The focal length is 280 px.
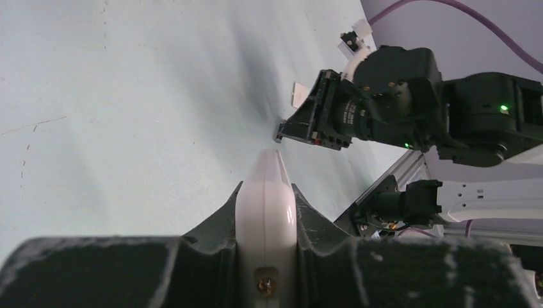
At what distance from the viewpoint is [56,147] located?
0.275m

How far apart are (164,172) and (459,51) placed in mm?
714

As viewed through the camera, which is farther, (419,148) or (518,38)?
(518,38)

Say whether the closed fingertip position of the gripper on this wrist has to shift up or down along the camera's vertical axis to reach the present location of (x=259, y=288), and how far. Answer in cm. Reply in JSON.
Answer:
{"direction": "down", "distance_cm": 2.0}

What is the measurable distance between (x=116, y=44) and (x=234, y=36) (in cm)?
17.6

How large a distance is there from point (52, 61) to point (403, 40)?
752mm

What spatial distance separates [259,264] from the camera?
80 millimetres

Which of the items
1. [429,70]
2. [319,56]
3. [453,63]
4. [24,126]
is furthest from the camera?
[453,63]

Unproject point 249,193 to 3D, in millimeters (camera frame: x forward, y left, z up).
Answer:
(85, 7, -12)

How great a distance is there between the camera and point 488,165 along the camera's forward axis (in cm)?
27.5

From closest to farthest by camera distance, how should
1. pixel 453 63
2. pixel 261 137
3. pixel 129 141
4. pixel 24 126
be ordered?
pixel 24 126, pixel 129 141, pixel 261 137, pixel 453 63

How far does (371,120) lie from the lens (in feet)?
1.079

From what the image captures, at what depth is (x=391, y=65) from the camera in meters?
0.252

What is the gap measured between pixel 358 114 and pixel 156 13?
0.964ft

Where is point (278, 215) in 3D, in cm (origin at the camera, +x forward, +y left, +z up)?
(8.0, -0.1, -1.8)

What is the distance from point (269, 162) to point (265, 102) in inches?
13.76

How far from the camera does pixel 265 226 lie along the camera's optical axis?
0.079 m

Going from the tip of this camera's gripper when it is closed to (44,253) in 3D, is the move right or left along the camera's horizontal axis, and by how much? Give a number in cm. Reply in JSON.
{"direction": "left", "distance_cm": 2.6}

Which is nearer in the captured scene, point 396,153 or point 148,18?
point 148,18

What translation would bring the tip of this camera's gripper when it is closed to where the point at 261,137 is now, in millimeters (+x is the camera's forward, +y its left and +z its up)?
(294, 18, 46)

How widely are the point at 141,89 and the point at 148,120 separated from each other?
40 millimetres

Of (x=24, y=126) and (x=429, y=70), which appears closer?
(x=429, y=70)

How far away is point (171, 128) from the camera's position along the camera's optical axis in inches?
13.88

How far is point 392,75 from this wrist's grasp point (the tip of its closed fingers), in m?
0.172

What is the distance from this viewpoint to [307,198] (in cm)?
49.0

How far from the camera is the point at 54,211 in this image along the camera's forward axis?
0.876 ft

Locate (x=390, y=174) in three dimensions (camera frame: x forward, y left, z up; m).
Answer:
(0.671, -0.285, -0.050)
